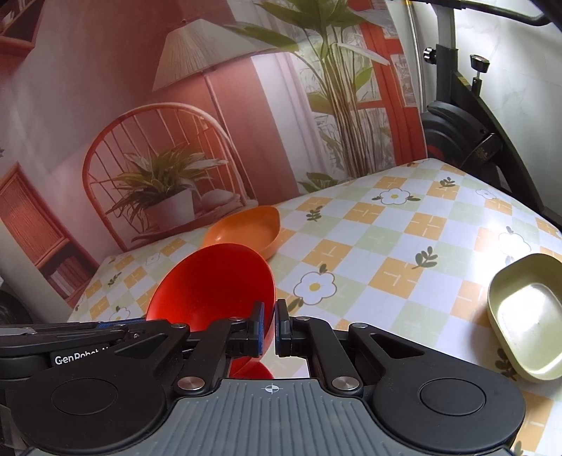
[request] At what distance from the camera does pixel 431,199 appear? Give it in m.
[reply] 0.383 metres.
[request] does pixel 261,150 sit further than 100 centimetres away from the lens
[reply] No
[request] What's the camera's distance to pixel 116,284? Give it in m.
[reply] That's 0.530 metres.
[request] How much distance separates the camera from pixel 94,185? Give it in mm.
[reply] About 558 millimetres from the camera.
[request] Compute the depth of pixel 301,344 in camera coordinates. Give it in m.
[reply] 0.094 metres.
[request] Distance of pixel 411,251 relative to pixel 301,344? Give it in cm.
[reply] Estimated: 29.2 centimetres.
